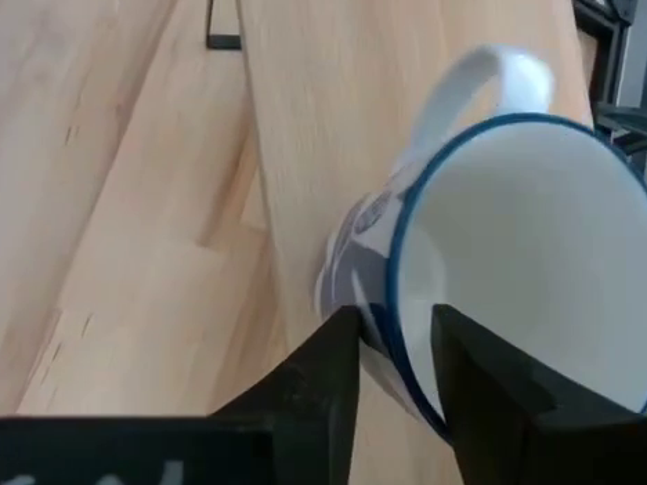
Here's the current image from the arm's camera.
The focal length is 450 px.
Prompt: How far is the white-and-blue mug at 526,270 from where the picture was taken?
Response: Maybe 14.6 cm.

Prompt: the camera and the surface at 593,198 less than 9.5 cm apart?
Response: no

Prompt: What's the 3D distance the surface at 527,265 to the surface at 506,466?
Response: That's roughly 9.5 cm.

Prompt: What's the camera depth reading for the surface at 432,329?
Response: That's 10.2 cm.

Prompt: Estimate how far the surface at 458,413 lies from the white-and-blue mug at 526,270 in the physical scene.
Response: I get 7.9 cm.

Prompt: i need the depth for the surface at 248,281
Response: 33.6 cm from the camera.

Prompt: Please report the distance between the lens and the surface at 506,466.
Response: About 6.5 cm from the camera.

